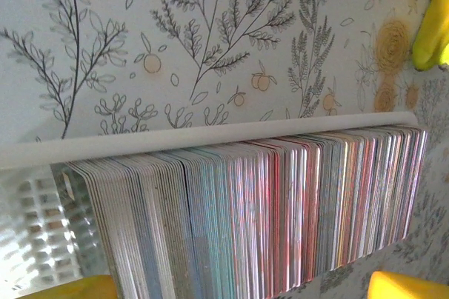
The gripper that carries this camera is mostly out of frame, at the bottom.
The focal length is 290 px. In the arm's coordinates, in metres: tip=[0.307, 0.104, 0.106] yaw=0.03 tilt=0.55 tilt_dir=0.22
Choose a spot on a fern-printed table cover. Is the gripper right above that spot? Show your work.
Fern-printed table cover: pixel (91, 66)
Where the gripper would land: (197, 238)
Gap right in the image ~ -0.024 m
Gap up in the image ~ 0.070 m
Image right, in the arm's axes = (cos(yaw), sin(yaw)) = (cos(0.03), sin(0.03)) = (1.000, 0.030)
Image up, in the arm's axes = (-sin(yaw), cos(yaw)) = (-0.030, 1.000)
Move = gap right * image right + gap up * image up = -0.024 * (1.000, 0.030) + 0.070 * (-0.030, 1.000) = (-0.026, 0.069) m
Target = tip + move = (0.307, 0.104) + (-0.026, 0.069) = (0.281, 0.173) m
Length of the move = sqrt((-0.026)**2 + 0.069**2) = 0.074 m
Lined up (within 0.02 m)? 0.074 >= 0.02, so no
